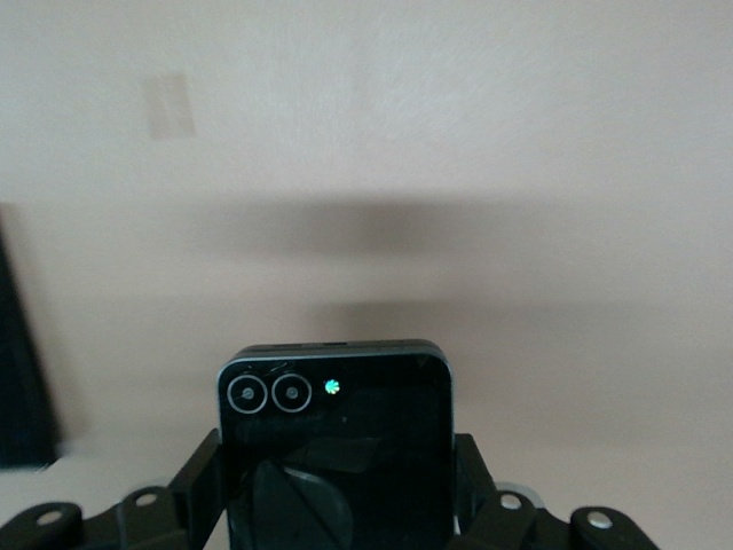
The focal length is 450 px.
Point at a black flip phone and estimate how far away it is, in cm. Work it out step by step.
Location: (337, 429)
Endpoints: (222, 445), (452, 445)
Apparent size = 452 − 222 = 230 px
True size ≈ 7.0 cm
Distance from the camera = focal length × true size / apparent size = 450 × 7.0 / 230 = 13.7 cm
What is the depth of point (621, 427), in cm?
26.6
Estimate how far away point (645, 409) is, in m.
0.263
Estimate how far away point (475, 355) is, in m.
0.256
